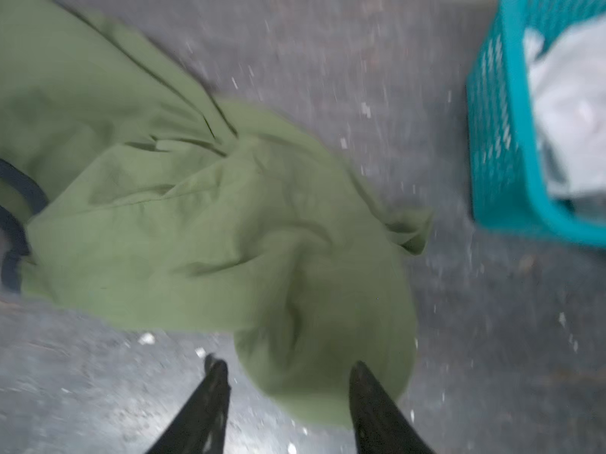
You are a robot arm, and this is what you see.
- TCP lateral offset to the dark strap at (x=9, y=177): Left: 297 mm
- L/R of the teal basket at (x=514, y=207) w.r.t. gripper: Right
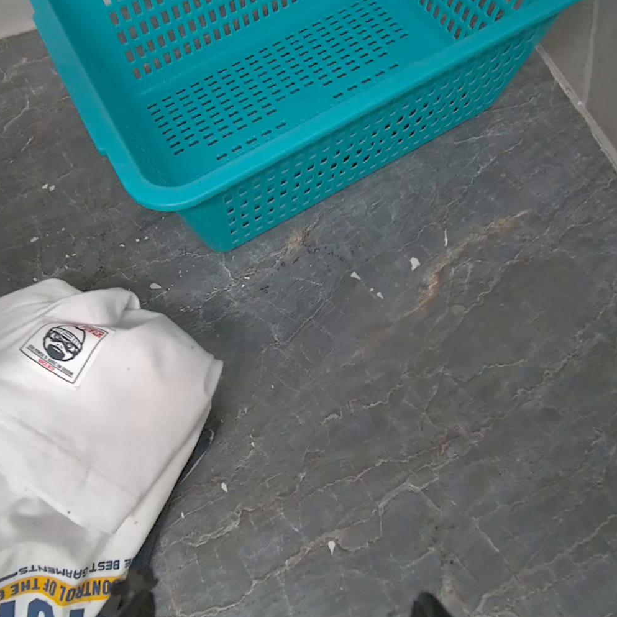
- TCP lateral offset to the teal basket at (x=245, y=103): Left: 34 mm
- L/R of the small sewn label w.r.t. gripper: Left
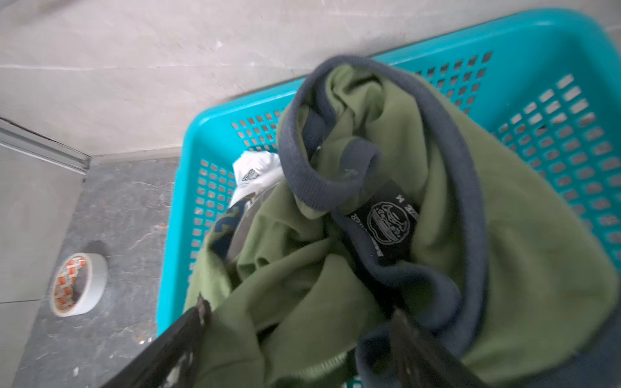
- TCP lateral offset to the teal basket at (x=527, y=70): Right: 192 mm
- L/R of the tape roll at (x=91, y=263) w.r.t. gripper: Left
